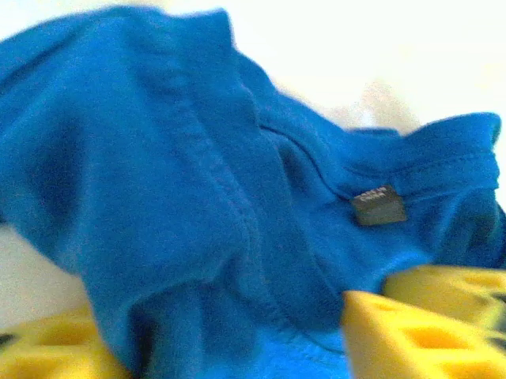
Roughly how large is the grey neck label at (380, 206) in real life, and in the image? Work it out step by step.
Physical size ≈ 1.8 cm
Edge pixels: (355, 215), (402, 200)
Size in the image = √((402 - 355)² + (215 - 200)²) = 49 px
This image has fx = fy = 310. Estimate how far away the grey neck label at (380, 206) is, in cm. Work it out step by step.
Depth = focal length · physical size / size in the image = 310 · 1.8 / 49 = 11.4 cm
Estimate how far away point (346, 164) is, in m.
0.118
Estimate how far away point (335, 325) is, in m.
0.096
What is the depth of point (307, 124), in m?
0.103
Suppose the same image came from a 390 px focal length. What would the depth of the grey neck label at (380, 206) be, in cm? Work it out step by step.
Depth = focal length · physical size / size in the image = 390 · 1.8 / 49 = 14.3 cm
